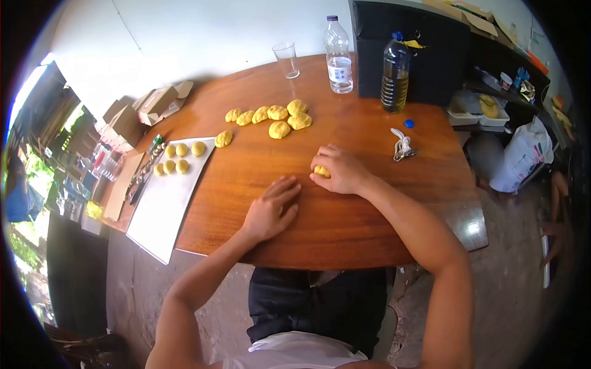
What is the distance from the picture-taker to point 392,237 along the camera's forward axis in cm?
33.6

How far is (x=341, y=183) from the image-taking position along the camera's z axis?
0.37 metres

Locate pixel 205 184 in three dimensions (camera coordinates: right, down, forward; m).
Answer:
(-0.266, 0.003, 0.520)

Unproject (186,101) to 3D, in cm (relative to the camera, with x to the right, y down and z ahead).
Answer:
(-61.9, -46.5, 87.4)

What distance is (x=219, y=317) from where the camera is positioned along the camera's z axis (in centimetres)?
95.9

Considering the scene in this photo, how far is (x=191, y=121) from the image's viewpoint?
2.415 feet

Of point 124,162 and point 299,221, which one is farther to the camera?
point 124,162

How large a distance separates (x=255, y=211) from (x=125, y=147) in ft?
3.71

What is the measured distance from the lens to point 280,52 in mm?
608

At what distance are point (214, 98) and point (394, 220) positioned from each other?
85.5 cm

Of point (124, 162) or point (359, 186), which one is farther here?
point (124, 162)

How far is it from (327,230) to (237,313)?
1038 mm

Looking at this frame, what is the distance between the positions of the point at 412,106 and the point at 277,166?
1.595ft

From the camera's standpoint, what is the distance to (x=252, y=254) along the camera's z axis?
38.2cm

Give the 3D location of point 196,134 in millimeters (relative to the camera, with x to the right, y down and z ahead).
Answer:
(-392, -191, 661)

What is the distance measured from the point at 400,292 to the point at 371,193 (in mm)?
838

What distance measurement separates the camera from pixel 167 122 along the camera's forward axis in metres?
0.83

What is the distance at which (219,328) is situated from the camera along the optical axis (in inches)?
36.12

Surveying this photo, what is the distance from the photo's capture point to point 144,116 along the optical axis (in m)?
0.72

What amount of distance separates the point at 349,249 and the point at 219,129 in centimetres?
58.3
